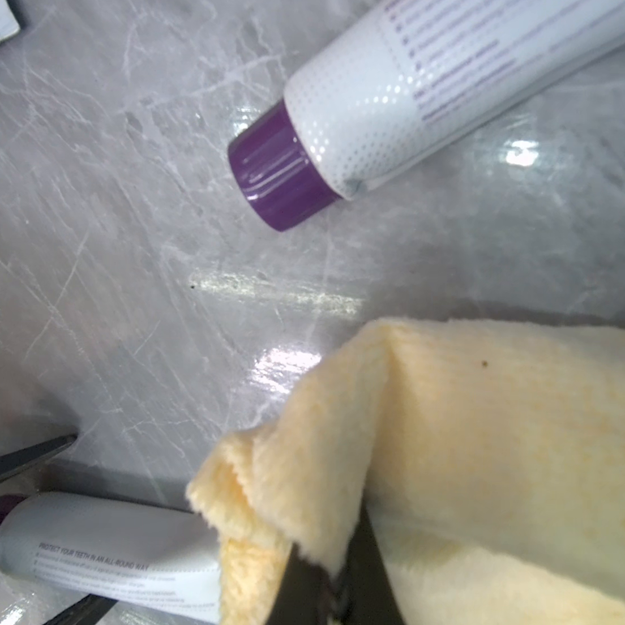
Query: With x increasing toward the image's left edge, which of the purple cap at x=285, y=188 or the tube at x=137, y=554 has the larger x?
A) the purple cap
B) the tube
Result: B
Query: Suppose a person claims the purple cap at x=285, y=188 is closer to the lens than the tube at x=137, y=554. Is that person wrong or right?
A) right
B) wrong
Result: A
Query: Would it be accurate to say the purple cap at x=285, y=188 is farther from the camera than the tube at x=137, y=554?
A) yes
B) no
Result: B
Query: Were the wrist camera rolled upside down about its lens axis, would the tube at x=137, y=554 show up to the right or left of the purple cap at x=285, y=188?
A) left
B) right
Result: B
